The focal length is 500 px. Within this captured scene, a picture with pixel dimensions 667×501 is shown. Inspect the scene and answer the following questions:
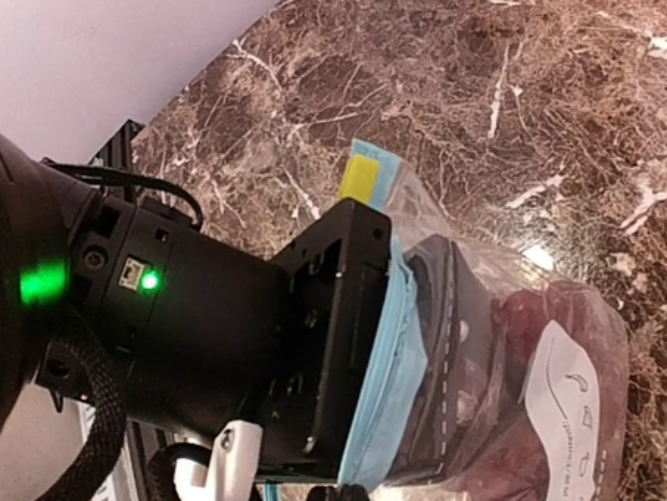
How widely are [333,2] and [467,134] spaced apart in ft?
0.860

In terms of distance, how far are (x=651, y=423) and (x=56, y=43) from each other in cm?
70.4

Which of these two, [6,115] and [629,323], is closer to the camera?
[629,323]

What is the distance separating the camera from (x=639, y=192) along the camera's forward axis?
24.7cm

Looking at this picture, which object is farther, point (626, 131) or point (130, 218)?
point (626, 131)

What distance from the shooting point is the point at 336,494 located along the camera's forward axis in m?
0.086

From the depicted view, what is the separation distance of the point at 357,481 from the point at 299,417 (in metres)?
0.019

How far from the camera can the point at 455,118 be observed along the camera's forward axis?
340 mm

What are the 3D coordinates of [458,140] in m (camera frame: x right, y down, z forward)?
(0.085, -0.075, 0.332)

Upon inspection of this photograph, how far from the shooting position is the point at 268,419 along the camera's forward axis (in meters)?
0.118

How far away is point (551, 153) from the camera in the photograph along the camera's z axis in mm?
288

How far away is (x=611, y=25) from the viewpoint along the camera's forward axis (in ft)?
0.969

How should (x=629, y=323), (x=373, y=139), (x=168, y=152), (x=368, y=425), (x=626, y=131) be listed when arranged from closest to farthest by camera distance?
1. (x=368, y=425)
2. (x=629, y=323)
3. (x=626, y=131)
4. (x=373, y=139)
5. (x=168, y=152)

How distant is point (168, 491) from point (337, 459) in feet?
0.142

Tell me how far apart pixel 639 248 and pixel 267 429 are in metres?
0.220

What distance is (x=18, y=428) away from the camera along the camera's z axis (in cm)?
51.7

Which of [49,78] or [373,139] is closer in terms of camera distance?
[373,139]

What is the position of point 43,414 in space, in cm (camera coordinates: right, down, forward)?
(-33.2, 18.8, 49.2)

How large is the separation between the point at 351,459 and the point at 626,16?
1.147 feet

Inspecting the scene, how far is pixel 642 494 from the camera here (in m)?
0.188

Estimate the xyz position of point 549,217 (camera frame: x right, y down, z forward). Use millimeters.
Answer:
(125, -19, 274)

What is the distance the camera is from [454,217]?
311 millimetres

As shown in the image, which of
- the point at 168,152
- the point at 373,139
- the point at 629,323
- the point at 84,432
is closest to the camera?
the point at 629,323
